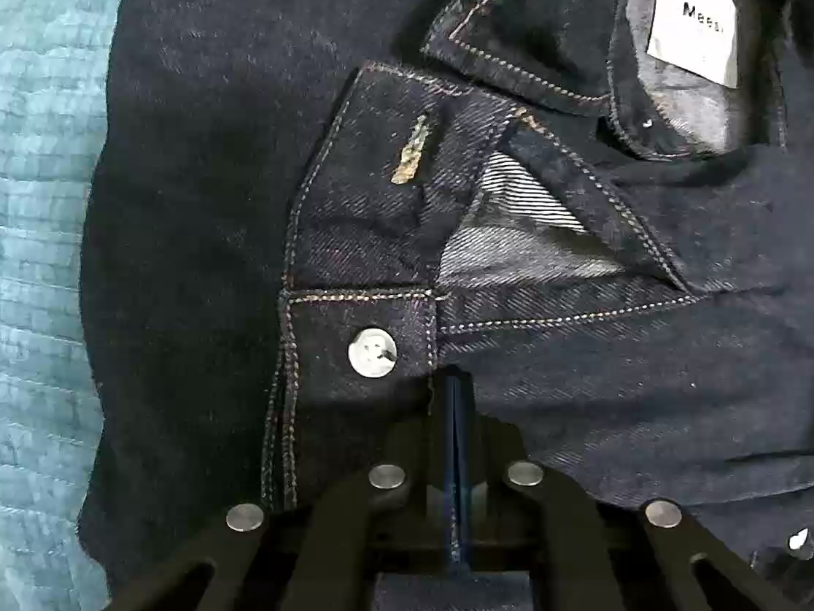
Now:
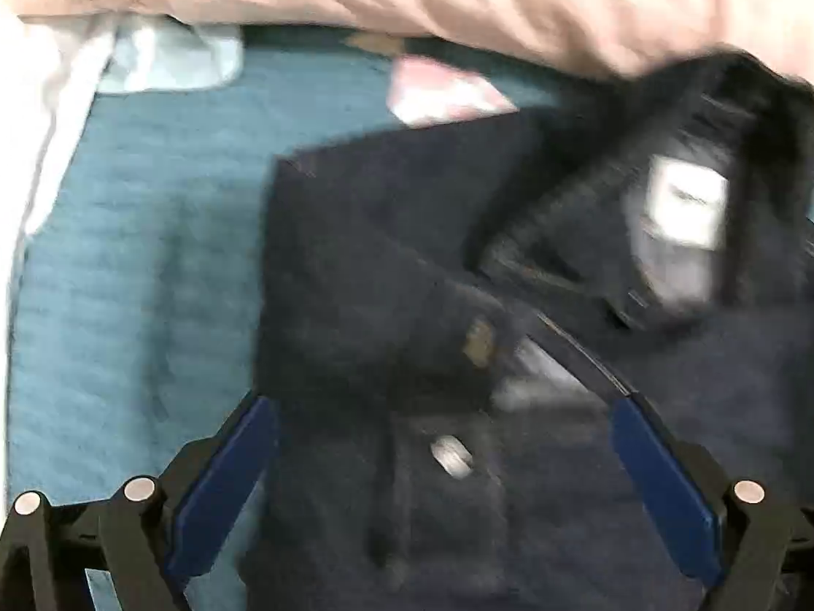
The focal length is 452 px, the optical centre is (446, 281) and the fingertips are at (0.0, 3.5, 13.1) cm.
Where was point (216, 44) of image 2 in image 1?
out of view
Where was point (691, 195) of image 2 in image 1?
[701, 13]
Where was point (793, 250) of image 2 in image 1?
out of view
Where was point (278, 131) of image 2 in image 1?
out of view
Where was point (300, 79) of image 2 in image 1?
out of view
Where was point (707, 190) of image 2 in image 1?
[718, 14]
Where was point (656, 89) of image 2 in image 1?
out of view
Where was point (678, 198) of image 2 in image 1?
[685, 15]
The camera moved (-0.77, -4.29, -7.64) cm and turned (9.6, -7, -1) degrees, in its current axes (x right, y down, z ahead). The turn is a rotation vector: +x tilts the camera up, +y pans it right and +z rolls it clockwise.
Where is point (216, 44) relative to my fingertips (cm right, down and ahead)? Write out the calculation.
Same point in image 1: out of view, so can't triangulate
Estimated depth ≈ 23.1 cm
Right of the camera ≈ -14.7 cm
Down from the camera ≈ -15.1 cm
Offset = (right, down, depth) - fingertips = (-14.7, -15.1, 23.1) - (0.0, 3.5, 13.1) = (-14.7, -18.6, 10.0) cm
Is that point where the fingertips would close? no
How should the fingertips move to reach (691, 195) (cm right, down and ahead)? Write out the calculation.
Same point in image 1: (701, 13)
Lens distortion: too large to triangulate
Estimated depth ≈ 23.2 cm
Right of the camera ≈ 14.3 cm
Down from the camera ≈ -5.0 cm
Offset = (right, down, depth) - fingertips = (14.3, -5.0, 23.2) - (0.0, 3.5, 13.1) = (14.3, -8.5, 10.1) cm
Is that point where the fingertips would close? no
